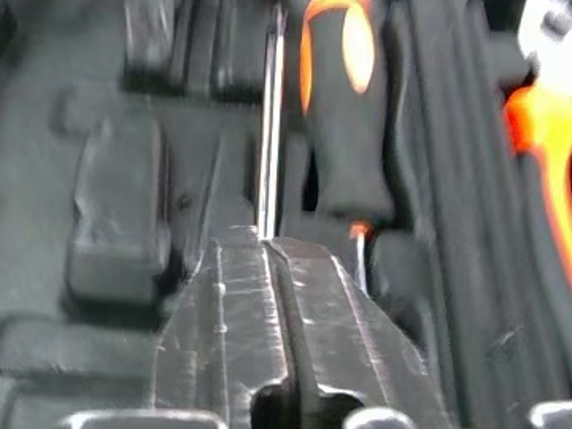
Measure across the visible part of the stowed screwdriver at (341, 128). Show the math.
Real size ≈ 2.0 cm
Edges: (308, 132), (383, 124)
Size in the image = sqrt((383 - 308)^2 + (132 - 124)^2) = 75 px
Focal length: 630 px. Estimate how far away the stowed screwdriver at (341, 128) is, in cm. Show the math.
Depth = focal length * real size / size in the image = 630 * 2.0 / 75 = 16.8 cm
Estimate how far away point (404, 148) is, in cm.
16.5
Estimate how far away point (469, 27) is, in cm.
18.6
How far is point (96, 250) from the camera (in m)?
0.144
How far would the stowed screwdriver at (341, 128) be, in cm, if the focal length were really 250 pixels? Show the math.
Depth = focal length * real size / size in the image = 250 * 2.0 / 75 = 6.7 cm
